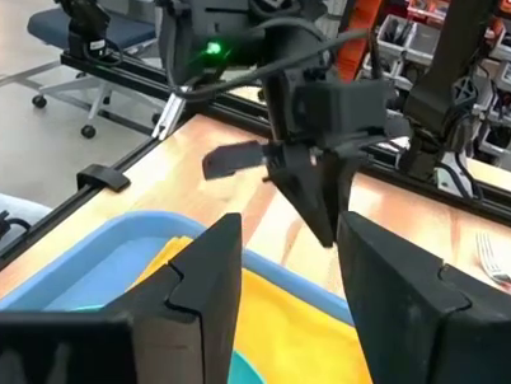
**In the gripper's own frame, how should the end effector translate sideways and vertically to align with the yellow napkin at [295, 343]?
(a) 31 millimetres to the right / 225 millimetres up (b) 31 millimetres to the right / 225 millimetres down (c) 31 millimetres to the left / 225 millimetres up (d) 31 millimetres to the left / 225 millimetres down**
(b)

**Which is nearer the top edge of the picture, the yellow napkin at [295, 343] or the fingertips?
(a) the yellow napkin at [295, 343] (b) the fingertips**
(b)

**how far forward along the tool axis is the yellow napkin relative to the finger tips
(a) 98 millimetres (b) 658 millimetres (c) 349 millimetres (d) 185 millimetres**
(d)

